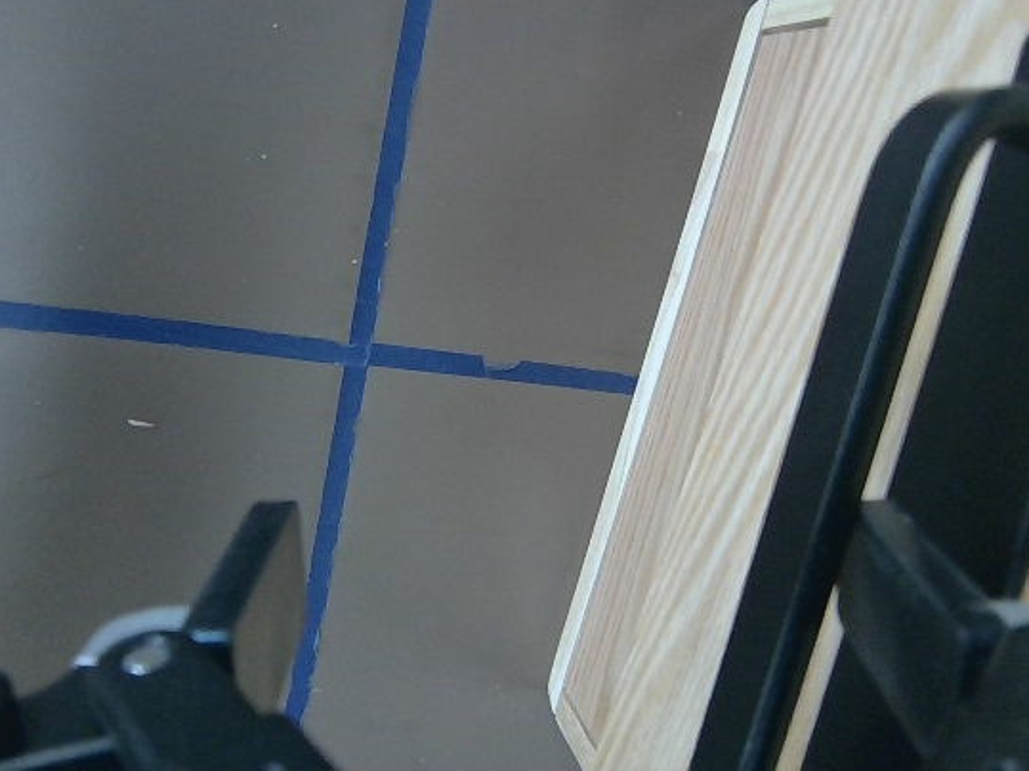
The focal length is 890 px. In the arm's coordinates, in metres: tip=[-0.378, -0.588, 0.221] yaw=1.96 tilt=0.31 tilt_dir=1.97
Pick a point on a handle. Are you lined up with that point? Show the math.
Handle: at (871, 426)
Where the gripper would land: (380, 302)
Error right in the image ~ 0.035 m
Error up in the image ~ 0.026 m (measured in the arm's xy plane; from this camera angle, the point appears below the landing spot)
Image right, in the arm's axes = (cos(yaw), sin(yaw)) = (cos(1.96), sin(1.96)) = (-0.379, 0.925)
Image up, in the arm's axes = (-sin(yaw), cos(yaw)) = (-0.925, -0.379)
Move = error right * image right + error up * image up = 0.035 * (-0.379, 0.925) + 0.026 * (-0.925, -0.379) = (-0.037, 0.023) m
Target = tip + move = (-0.378, -0.588) + (-0.037, 0.023) = (-0.415, -0.565) m
Distance to move = sqrt((-0.037)**2 + 0.023**2) = 0.044 m
Lined up (within 0.02 m)? 0.044 >= 0.02, so no
